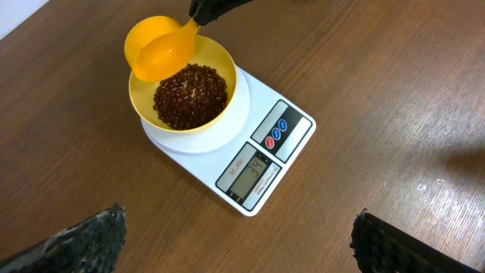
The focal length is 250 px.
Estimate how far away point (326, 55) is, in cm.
37.4
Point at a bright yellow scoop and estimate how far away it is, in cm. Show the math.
Pixel: (159, 42)
Edges: (125, 46), (193, 51)
Apparent span = √((193 − 125)² + (51 − 46)²) = 68 px
Real span ≈ 6.5 cm
Distance = focal length × real span / apparent span = 250 × 6.5 / 68 = 23.9 cm
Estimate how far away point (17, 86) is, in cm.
36.9
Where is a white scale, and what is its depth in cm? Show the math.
Pixel: (239, 155)
Edges: (193, 174), (261, 83)
Apparent span = √((261 − 193)² + (174 − 83)²) = 114 px
Real span ≈ 15.1 cm
Distance = focal length × real span / apparent span = 250 × 15.1 / 114 = 33.1 cm
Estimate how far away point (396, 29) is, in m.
0.39
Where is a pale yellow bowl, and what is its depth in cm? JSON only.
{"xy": [211, 55], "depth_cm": 30.2}
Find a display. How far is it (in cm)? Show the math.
Pixel: (255, 169)
Edges: (236, 194), (261, 160)
Apparent span = √((261 − 236)² + (194 − 160)²) = 42 px
Real span ≈ 5.1 cm
Distance = focal length × real span / apparent span = 250 × 5.1 / 42 = 30.4 cm
